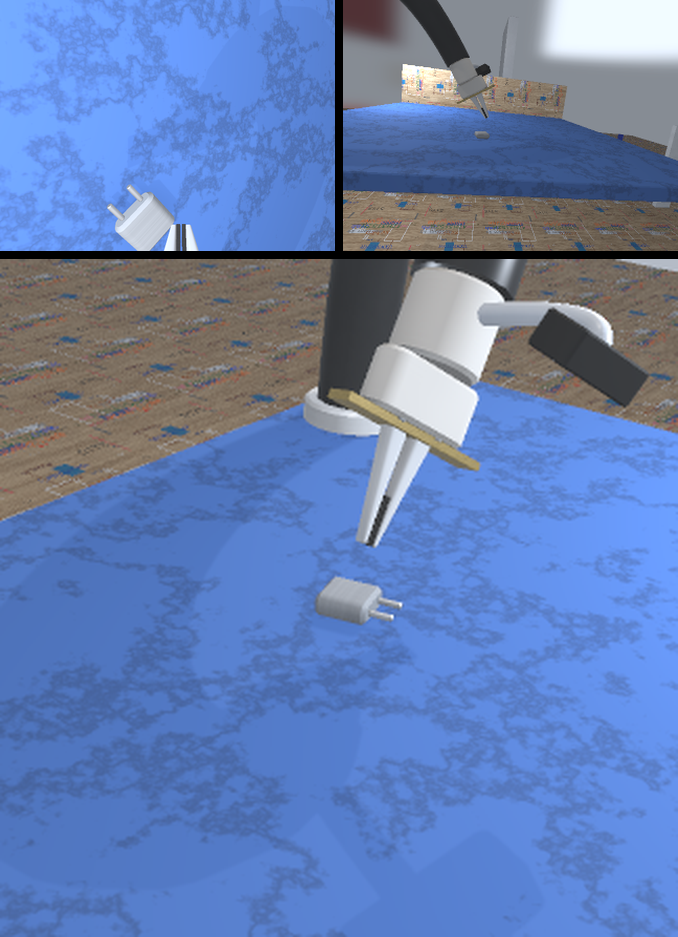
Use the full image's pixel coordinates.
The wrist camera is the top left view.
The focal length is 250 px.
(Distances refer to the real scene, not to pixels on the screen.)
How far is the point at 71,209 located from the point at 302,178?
26.1 centimetres

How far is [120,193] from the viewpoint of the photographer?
7.59 inches

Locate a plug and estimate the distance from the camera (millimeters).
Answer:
[142, 221], 186 millimeters

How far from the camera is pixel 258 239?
0.272m

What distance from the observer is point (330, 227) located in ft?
1.104

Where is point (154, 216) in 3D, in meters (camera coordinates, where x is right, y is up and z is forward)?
(-0.009, -0.070, 0.191)

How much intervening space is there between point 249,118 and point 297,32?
0.372 feet

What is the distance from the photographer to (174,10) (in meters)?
0.196

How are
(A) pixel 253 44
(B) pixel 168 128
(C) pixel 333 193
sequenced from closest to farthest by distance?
1. (B) pixel 168 128
2. (A) pixel 253 44
3. (C) pixel 333 193

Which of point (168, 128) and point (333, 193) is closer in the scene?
point (168, 128)

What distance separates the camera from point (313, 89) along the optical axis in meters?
0.287

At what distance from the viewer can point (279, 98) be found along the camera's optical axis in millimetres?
263

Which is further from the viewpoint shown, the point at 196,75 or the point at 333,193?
the point at 333,193

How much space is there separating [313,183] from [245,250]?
0.126 meters

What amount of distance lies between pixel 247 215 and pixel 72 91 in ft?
0.687

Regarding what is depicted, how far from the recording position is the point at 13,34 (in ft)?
0.496

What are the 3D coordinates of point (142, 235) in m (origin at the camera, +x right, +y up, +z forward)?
(-0.019, -0.083, 0.188)

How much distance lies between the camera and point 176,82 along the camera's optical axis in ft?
0.670
